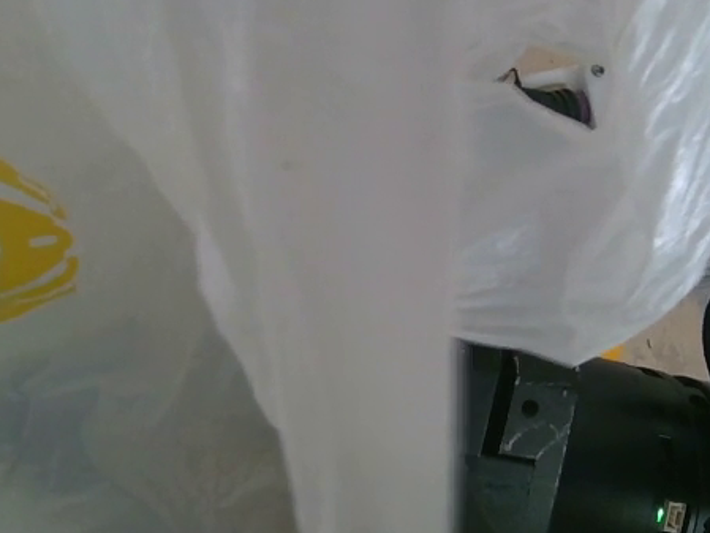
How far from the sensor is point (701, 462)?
0.496 ft

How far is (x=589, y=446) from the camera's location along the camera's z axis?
0.146 metres

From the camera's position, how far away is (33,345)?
0.851ft

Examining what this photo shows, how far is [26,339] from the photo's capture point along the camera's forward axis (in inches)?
10.16

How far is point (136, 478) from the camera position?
28.0 centimetres

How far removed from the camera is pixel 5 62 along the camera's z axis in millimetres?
272

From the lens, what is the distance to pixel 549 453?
141mm
